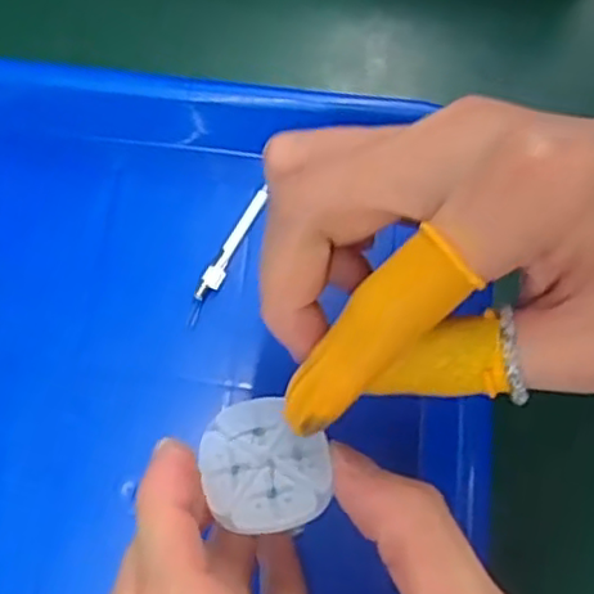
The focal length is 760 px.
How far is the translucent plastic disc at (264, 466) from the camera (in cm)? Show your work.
Edge pixels: (264, 397), (264, 534)
Actual span: about 3.7 cm
Apparent span = 534 - 397 = 137 px
Distance = focal length * actual span / apparent span = 760 * 3.7 / 137 = 20.5 cm
